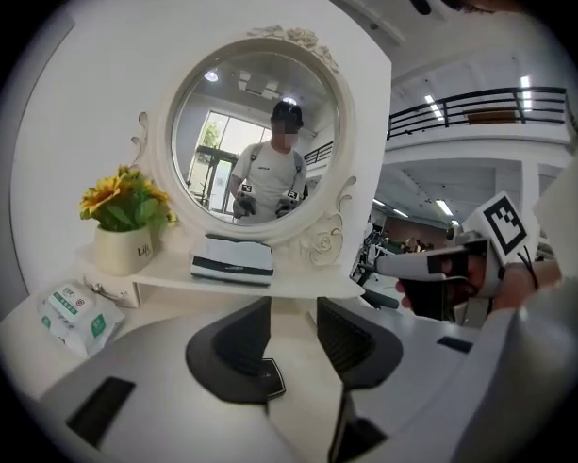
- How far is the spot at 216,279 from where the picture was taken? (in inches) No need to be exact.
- 10 in
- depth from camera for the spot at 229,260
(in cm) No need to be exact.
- 24 cm
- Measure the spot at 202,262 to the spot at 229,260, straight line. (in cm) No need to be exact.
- 5 cm
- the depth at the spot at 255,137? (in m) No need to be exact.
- 0.34 m
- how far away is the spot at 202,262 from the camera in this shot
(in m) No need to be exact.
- 0.24 m
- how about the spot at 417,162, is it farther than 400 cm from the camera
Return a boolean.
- false
